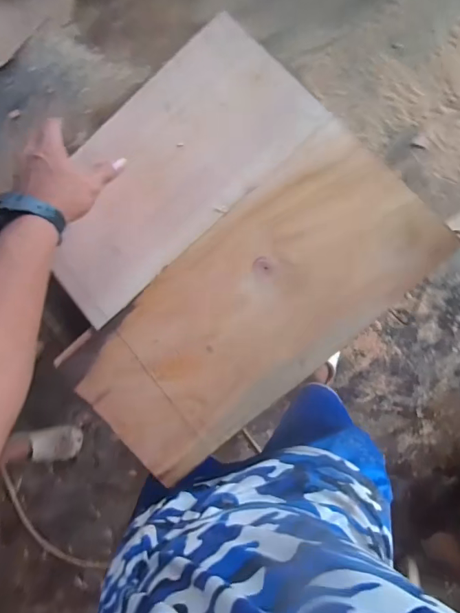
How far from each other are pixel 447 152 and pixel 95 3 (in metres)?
0.527

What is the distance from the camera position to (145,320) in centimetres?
57.9

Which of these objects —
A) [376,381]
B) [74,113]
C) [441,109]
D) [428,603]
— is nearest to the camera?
[428,603]

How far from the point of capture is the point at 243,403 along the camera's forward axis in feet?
1.858

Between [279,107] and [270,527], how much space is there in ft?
1.617

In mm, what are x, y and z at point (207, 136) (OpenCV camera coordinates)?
(-28, -227, 537)

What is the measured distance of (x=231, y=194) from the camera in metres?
0.550

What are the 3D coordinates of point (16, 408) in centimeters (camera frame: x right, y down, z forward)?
(-17.7, 8.5, 35.5)

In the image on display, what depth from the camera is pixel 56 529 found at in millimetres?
1579

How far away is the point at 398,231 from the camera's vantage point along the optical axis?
52.2 centimetres

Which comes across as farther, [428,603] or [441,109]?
[441,109]

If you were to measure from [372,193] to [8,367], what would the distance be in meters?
0.461

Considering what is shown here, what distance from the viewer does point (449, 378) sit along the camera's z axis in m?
1.336

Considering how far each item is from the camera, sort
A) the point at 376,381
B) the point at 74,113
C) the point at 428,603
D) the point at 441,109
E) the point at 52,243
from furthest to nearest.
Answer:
1. the point at 376,381
2. the point at 74,113
3. the point at 441,109
4. the point at 52,243
5. the point at 428,603

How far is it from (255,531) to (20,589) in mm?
1676

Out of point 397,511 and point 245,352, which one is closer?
point 245,352

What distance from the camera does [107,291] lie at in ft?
1.909

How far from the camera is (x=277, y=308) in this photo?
1.824ft

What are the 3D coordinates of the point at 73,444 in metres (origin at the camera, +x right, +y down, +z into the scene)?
(-0.555, 0.492, 1.506)

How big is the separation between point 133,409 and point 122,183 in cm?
31.7

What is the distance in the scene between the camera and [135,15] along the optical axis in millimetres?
569

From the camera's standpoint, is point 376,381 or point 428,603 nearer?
point 428,603

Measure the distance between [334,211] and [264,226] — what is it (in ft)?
0.317
